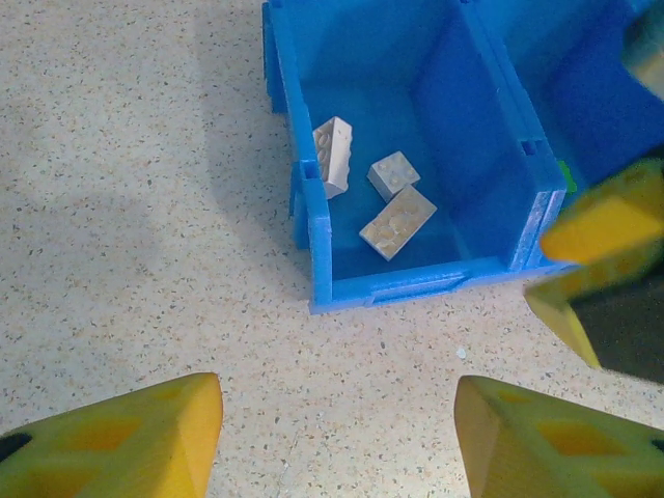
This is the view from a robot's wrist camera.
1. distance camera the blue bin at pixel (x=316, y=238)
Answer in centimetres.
23 centimetres
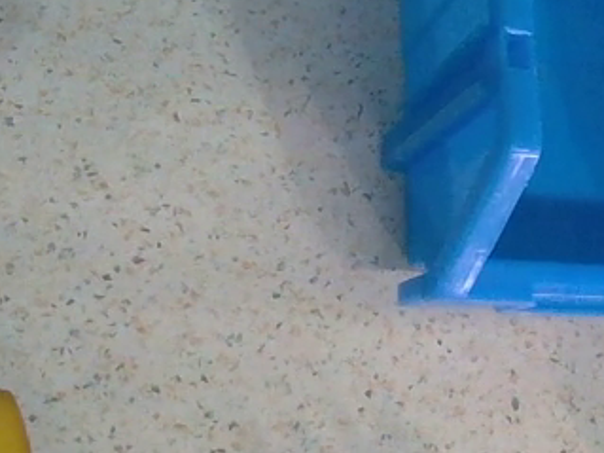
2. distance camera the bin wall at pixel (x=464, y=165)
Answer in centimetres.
24 centimetres
